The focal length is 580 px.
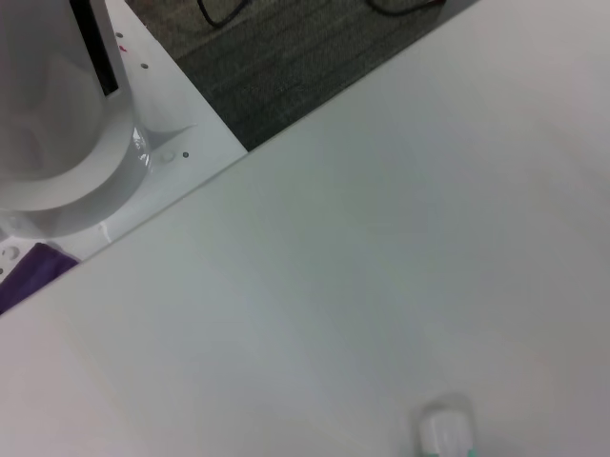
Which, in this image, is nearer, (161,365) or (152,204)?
(161,365)

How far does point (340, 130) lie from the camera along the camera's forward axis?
22.0cm

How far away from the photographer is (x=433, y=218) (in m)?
0.21

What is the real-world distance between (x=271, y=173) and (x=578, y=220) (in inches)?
4.63

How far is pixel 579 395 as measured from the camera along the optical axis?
0.20 meters

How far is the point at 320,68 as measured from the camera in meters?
1.26

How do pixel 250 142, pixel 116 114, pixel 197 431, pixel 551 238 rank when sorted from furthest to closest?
pixel 250 142 > pixel 116 114 > pixel 551 238 > pixel 197 431

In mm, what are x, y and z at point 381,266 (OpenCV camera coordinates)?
(25, 13, 206)

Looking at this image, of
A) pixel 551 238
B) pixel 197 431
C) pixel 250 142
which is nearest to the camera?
pixel 197 431

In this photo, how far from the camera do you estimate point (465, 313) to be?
0.670 feet

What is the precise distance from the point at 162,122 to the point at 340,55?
0.63 m

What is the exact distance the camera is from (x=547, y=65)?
0.792 ft

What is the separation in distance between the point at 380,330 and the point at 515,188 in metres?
0.08

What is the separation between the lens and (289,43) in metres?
1.26

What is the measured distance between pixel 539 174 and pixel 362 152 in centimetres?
7.0

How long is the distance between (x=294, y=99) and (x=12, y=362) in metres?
1.09

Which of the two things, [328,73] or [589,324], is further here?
[328,73]

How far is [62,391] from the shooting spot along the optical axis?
7.11 inches

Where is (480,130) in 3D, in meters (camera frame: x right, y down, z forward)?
(0.067, -0.039, 0.228)

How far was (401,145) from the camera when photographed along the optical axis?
0.22 meters

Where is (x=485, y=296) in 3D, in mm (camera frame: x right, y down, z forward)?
(62, 24, 207)

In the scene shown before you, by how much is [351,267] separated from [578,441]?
95 mm

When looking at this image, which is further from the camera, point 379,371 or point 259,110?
point 259,110
